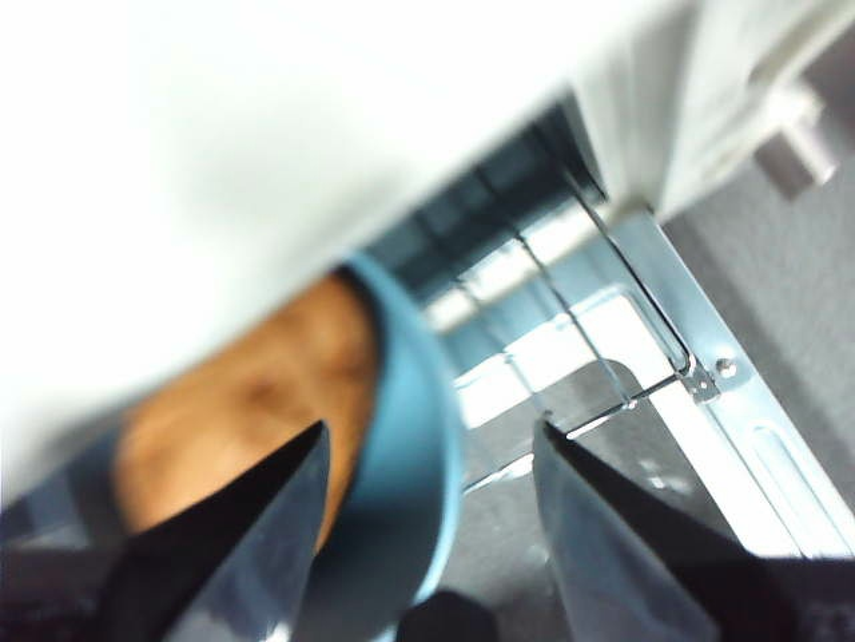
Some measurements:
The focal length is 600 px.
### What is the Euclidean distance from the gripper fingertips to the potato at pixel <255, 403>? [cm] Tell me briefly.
The fingertips are 6.8 centimetres from the potato at pixel <255, 403>.

